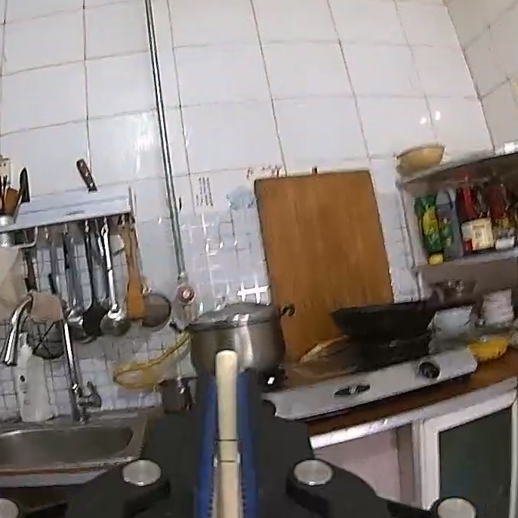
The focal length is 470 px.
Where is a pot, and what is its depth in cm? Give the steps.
Position in the image: (245, 329)
Edge pixels: (191, 339), (283, 336)
Size in the image = √((283 − 191)² + (339 − 336)²) = 92 px
Actual size ≈ 22.4 cm
Distance from the camera = focal length × actual size ÷ size in the image = 470 × 22.4 ÷ 92 = 114.4 cm
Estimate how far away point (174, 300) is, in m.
1.45
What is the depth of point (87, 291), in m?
1.39
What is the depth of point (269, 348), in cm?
110.7
